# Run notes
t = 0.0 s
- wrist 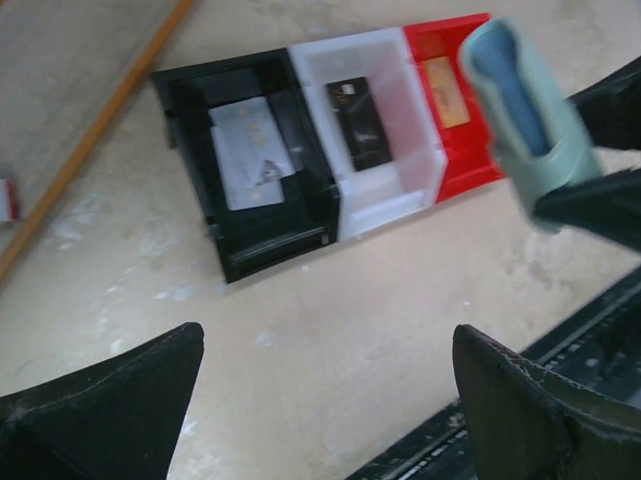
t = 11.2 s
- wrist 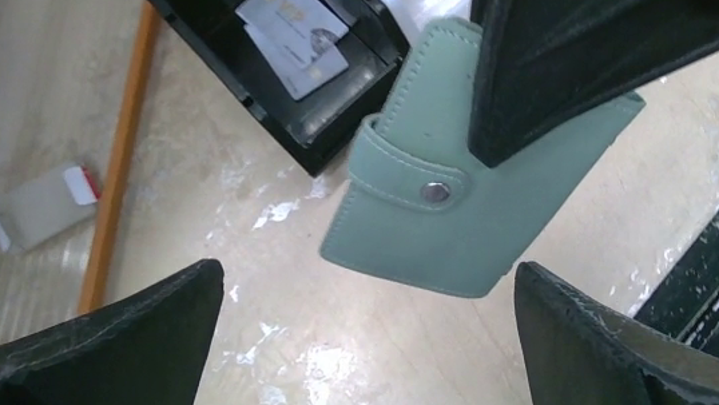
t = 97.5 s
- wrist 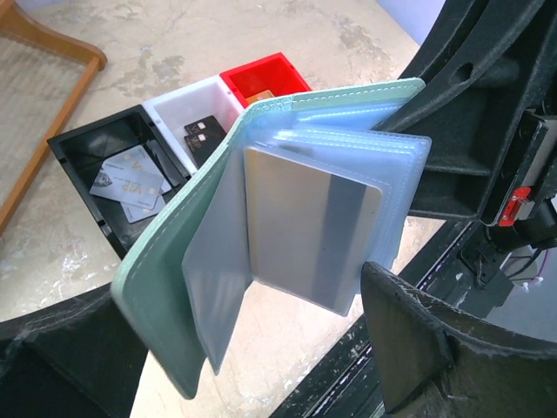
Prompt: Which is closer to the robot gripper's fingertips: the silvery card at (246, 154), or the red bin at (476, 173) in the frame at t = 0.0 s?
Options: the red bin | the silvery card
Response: the silvery card

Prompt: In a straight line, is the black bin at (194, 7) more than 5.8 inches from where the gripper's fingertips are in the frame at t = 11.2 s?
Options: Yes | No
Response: Yes

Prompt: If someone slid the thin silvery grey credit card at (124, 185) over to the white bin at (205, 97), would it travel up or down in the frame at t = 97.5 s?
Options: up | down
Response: up

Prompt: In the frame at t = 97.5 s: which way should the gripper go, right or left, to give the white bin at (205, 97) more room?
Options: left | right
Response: right

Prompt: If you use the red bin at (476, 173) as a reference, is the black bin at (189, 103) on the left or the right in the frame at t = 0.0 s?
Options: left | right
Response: left

